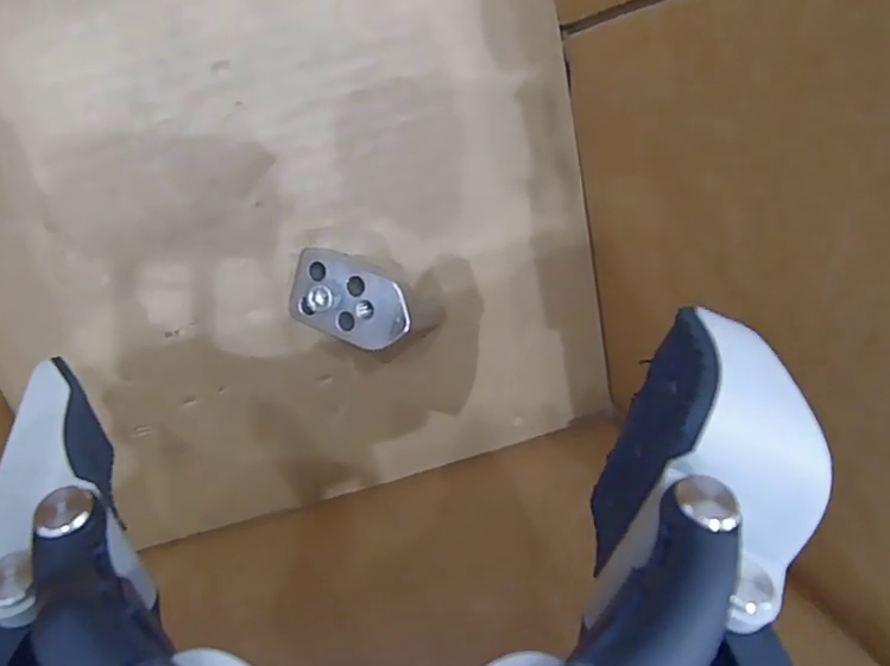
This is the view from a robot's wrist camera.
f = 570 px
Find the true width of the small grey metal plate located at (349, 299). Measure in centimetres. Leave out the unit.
3

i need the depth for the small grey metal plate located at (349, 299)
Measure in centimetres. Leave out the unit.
18

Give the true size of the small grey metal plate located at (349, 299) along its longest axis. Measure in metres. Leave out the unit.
0.04

